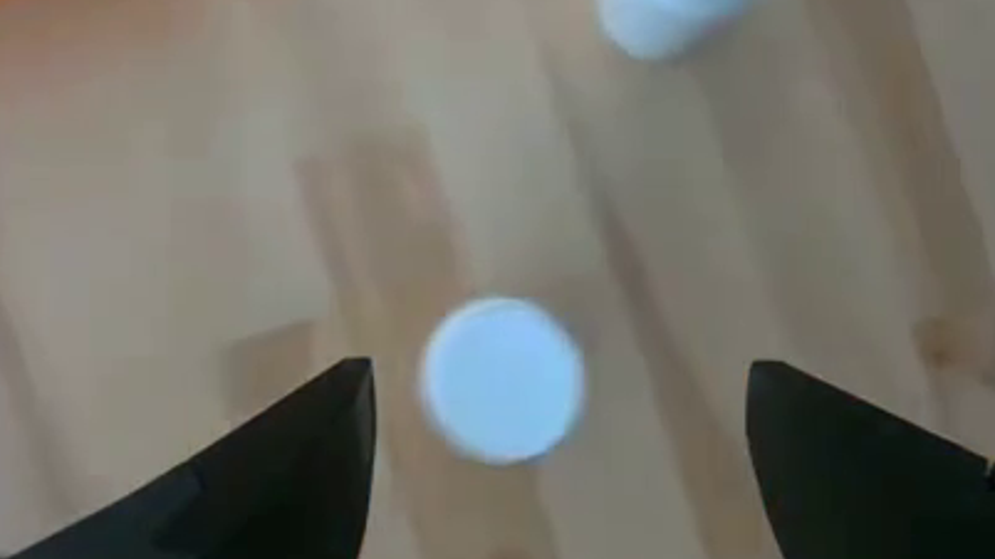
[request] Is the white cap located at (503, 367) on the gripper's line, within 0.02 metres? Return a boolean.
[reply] false
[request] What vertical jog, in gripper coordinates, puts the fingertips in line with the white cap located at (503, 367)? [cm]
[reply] down: 3.6 centimetres
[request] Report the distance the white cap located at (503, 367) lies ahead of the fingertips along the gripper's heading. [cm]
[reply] roughly 7.5 centimetres
